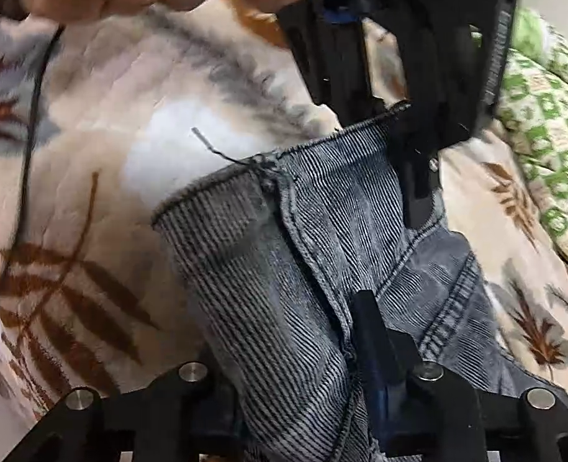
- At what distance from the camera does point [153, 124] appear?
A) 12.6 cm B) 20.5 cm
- B) 20.5 cm
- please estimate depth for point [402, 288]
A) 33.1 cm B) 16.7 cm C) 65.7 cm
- B) 16.7 cm
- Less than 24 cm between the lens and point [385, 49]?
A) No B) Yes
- A) No
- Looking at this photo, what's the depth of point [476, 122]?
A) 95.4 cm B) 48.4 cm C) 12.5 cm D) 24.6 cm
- C) 12.5 cm
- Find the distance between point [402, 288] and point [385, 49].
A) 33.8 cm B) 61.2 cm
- A) 33.8 cm
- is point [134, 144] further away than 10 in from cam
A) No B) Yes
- A) No
